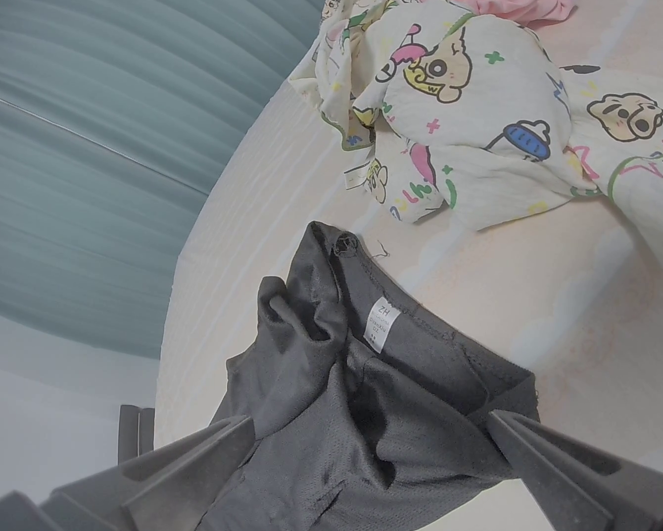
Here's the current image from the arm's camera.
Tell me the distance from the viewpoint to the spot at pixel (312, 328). 17.6 centimetres
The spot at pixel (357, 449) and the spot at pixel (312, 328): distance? 8.7 centimetres
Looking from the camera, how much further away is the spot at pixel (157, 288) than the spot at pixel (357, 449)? 161.0 centimetres
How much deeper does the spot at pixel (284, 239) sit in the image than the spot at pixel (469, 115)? 21.5 centimetres
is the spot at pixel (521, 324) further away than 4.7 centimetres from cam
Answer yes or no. yes
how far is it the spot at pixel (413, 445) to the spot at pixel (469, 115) 15.2 centimetres
